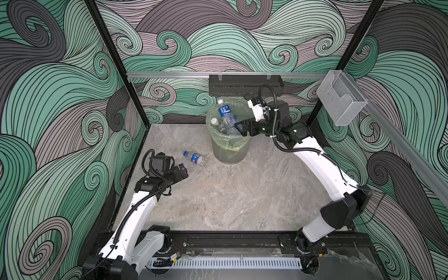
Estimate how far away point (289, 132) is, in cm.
52.0
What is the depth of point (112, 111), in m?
0.887
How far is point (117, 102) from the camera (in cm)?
92.4
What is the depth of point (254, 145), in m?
1.119
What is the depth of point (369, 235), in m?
0.766
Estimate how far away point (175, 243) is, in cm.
74.3
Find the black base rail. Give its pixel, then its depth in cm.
(215, 244), 76.5 cm
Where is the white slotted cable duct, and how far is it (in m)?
(199, 262), 0.711 m
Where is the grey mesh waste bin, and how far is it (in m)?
(224, 154), 0.965 m
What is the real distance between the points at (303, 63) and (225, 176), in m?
0.769
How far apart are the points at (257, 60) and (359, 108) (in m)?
0.538
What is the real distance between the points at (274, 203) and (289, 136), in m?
0.492
